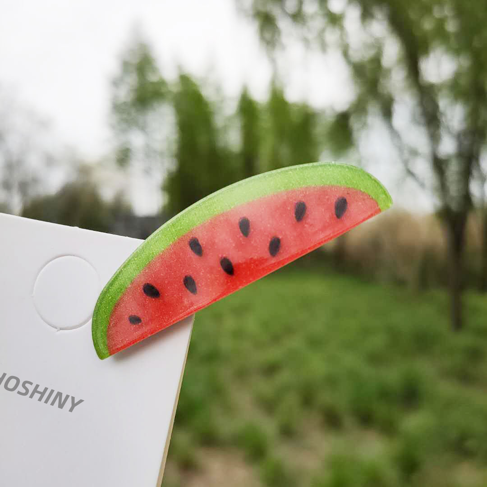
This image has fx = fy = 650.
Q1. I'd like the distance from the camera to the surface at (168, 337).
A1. About 123 millimeters.

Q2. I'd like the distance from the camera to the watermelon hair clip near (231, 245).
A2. About 122 millimeters.

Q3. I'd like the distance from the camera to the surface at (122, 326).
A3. About 122 millimeters.

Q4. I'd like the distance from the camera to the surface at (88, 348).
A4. About 123 millimeters.

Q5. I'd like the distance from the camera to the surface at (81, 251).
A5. About 124 millimeters.

